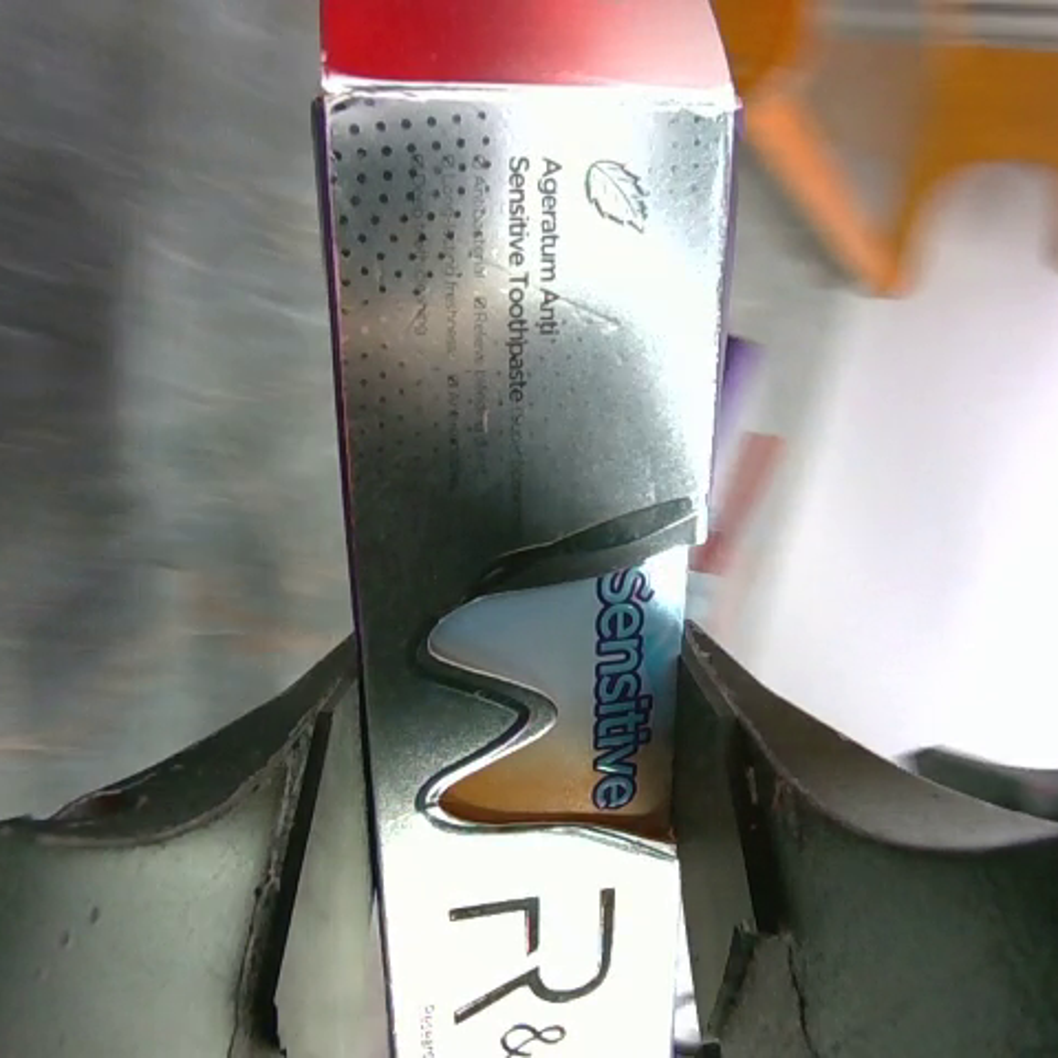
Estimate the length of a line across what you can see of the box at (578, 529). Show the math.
Actual span ≈ 4.4 cm
Edge pixels: (349, 529), (704, 529)
Apparent span = 704 − 349 = 355 px
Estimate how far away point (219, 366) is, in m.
0.16
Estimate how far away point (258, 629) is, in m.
0.19
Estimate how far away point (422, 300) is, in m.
0.10
